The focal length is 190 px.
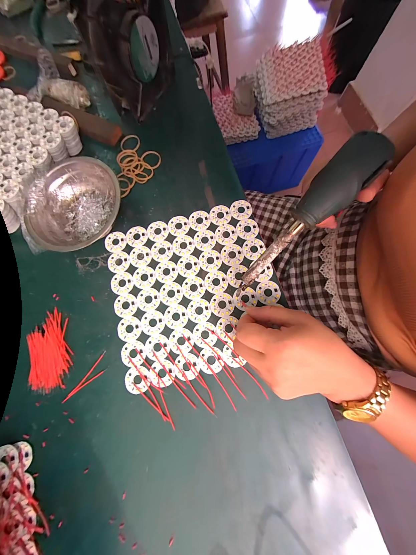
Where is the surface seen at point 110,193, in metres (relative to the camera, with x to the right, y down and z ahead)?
(-0.141, -0.122, 0.273)

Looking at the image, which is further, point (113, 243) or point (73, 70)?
point (73, 70)

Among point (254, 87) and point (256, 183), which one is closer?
point (254, 87)

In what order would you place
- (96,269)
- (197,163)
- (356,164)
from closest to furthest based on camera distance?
(356,164), (96,269), (197,163)

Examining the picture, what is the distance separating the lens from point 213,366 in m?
0.229

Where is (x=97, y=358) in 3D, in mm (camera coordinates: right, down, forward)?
(-139, 102, 237)

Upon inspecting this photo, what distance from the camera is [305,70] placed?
0.714 metres

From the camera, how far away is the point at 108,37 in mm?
218

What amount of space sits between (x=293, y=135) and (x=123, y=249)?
99.9cm

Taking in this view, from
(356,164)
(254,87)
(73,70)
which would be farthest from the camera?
(254,87)

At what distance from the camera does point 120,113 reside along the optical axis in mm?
311

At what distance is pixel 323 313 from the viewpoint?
0.989ft

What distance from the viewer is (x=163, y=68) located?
0.976 feet

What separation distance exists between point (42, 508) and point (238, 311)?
0.304 meters

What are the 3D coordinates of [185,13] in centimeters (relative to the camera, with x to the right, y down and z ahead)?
(-8.5, -99.7, 71.2)

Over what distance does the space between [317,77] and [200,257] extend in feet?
3.068

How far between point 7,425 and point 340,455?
1.263ft

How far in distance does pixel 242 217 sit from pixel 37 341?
0.313 metres

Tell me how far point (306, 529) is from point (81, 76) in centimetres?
72.5

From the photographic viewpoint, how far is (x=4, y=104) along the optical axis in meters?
0.293

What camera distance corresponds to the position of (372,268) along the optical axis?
9.47 inches

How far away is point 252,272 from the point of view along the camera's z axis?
206 millimetres

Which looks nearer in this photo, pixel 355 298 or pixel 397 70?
pixel 355 298
